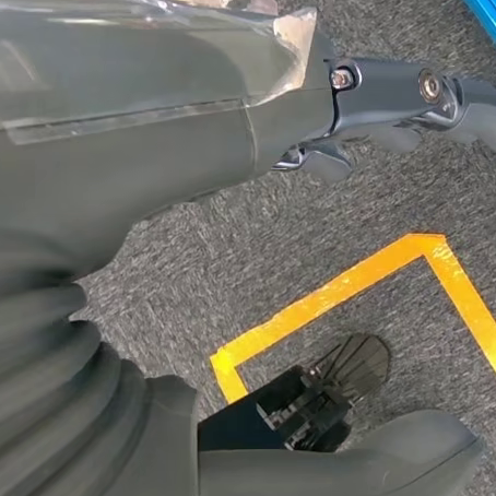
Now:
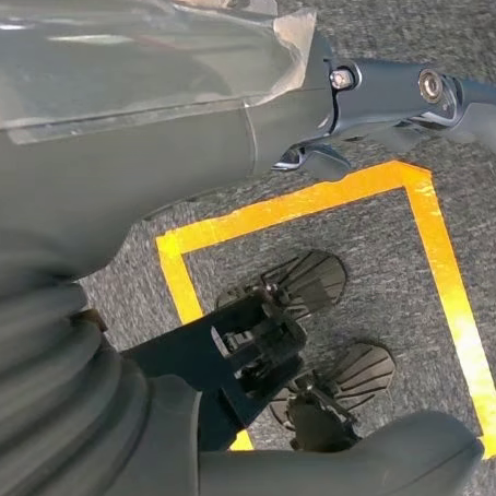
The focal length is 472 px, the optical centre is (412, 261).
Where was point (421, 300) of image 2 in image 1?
[466, 360]
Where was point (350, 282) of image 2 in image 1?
[393, 357]
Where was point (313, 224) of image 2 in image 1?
[347, 310]
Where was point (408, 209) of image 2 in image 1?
[432, 274]
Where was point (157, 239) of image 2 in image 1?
[211, 358]
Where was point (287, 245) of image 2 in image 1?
[328, 335]
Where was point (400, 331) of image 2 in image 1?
[453, 395]
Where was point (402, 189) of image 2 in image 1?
[422, 258]
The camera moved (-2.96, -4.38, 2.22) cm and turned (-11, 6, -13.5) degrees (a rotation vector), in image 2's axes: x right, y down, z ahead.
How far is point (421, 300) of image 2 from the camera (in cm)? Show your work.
Same point in image 1: (466, 360)
Lens distortion: small
With the camera's turn undone = (466, 360) rotated by (11, -6, 13.5) degrees = (403, 272)
Disparity in y = 272 - 300 = -28 px
Pixels from centre = 272 - 261 = 11 px
Depth = (focal length * move down - pixels from centre * move ahead) / disparity = (472 * (-4.38) - 11 * 2.22) / (-28) = (-2067.36 - 24.42) / (-28) = -2091.78 / (-28) = 74.7 cm
